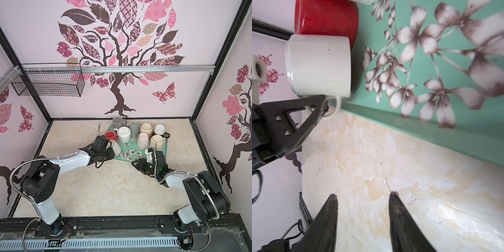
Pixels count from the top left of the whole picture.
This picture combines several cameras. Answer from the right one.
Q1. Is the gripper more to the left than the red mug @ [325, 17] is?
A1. No.

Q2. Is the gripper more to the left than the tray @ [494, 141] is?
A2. Yes.

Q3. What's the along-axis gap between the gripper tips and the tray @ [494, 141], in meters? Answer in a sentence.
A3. Depth-wise, along the approach, the tray @ [494, 141] lies in front of the fingers by 0.013 m.

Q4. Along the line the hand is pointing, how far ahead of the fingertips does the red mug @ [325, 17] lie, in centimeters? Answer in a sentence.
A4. The red mug @ [325, 17] lies ahead of the gripper tips, along the gripper axis, by 18.1 cm.

